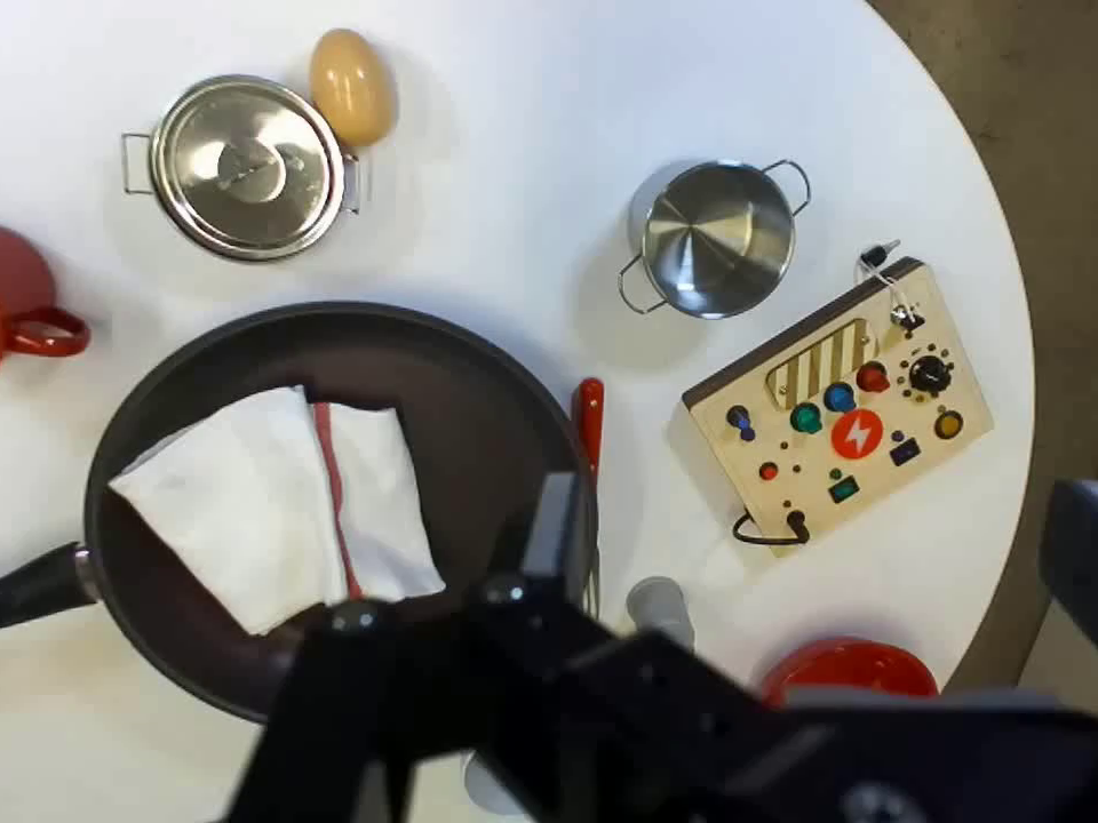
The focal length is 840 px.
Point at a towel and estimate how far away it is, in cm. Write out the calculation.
Location: (272, 489)
Opposite edges: (164, 541), (414, 475)
Size in pixels = sqrt((414 - 164)^2 + (541 - 475)^2) = 259 px
Physical size ≈ 16.0 cm
Depth = focal length * physical size / size in pixels = 840 * 16.0 / 259 = 51.9 cm
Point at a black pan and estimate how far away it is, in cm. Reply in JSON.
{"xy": [374, 356], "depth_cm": 54.6}
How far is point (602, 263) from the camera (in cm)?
55.6
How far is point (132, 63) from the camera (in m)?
0.47
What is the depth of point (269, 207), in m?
0.49
